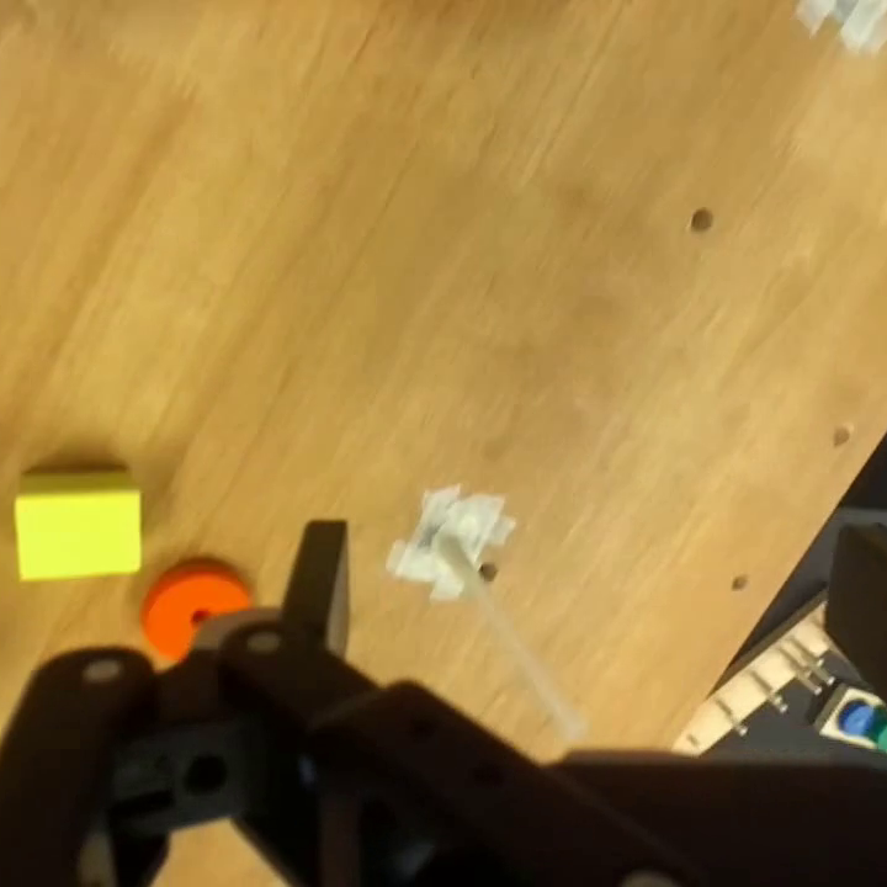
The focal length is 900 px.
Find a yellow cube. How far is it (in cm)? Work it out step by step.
Pixel: (78, 509)
Opposite edges: (76, 473), (79, 575)
Apparent size = sqrt((79 - 76)**2 + (575 - 473)**2) = 102 px
Real size ~ 3.1 cm
Depth = focal length * real size / apparent size = 900 * 3.1 / 102 = 27.4 cm
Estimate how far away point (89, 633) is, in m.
0.312
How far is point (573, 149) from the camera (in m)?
0.307
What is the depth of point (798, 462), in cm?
40.0
